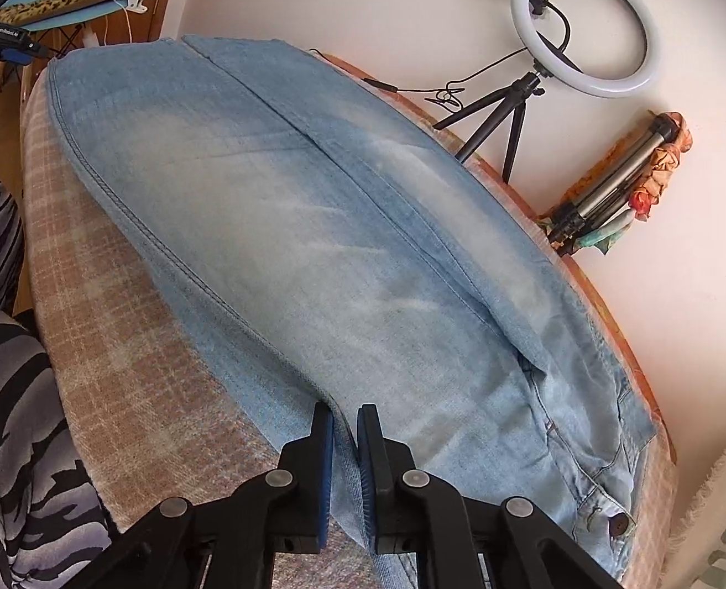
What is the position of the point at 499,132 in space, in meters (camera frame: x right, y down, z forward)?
(0.245, -0.291, 0.531)

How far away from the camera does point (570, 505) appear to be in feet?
0.628

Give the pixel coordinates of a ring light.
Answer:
[585,29]

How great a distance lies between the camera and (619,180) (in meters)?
0.364

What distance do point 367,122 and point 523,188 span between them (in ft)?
1.014

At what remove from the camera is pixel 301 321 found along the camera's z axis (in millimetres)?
192

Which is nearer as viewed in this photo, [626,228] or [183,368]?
[183,368]

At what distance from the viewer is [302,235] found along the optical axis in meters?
0.230

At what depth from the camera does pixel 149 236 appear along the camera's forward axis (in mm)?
177

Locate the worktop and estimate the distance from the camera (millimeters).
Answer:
[126, 360], 137 millimeters

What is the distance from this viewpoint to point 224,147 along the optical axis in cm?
25.4

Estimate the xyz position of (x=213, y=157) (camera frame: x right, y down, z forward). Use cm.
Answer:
(-11.7, -11.2, 24.1)

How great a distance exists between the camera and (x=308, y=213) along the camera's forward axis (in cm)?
24.7

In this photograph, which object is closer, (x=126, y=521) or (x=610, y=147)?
(x=126, y=521)

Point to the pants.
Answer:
(314, 250)

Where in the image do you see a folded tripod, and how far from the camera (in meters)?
[613,172], 0.390 meters

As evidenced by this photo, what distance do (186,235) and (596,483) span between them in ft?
1.199

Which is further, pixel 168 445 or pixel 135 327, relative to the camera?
pixel 135 327

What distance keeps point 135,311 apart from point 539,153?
0.599 metres

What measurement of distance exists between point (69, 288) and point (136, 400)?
0.259 ft

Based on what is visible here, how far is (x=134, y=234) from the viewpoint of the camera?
17.3cm
